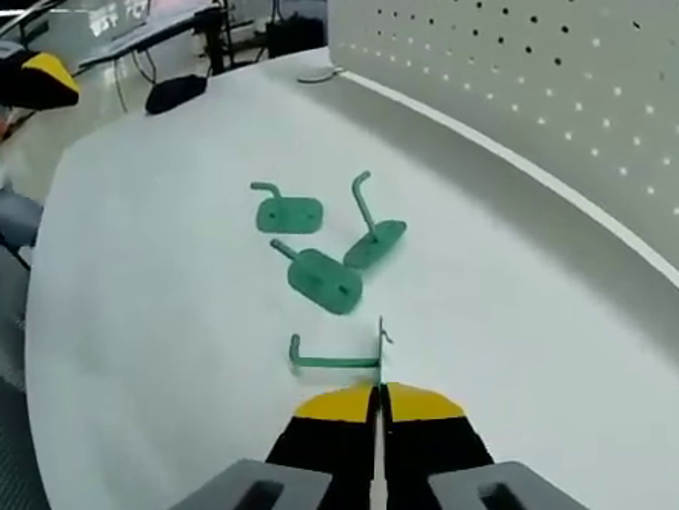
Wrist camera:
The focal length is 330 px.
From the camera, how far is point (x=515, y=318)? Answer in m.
0.154 m
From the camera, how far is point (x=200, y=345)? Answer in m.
0.157 m
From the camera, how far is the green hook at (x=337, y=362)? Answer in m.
0.143 m
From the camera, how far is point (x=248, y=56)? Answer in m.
3.222 m
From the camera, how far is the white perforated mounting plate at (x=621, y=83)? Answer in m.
0.127 m
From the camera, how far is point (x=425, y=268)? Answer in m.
0.181 m
